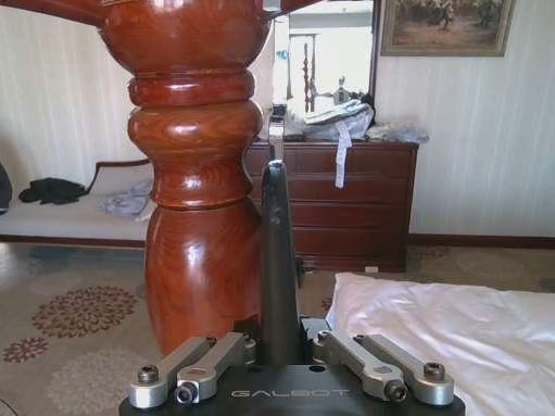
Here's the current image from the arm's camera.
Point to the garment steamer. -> garment steamer not found
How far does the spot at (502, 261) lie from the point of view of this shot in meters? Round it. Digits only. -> 3.2
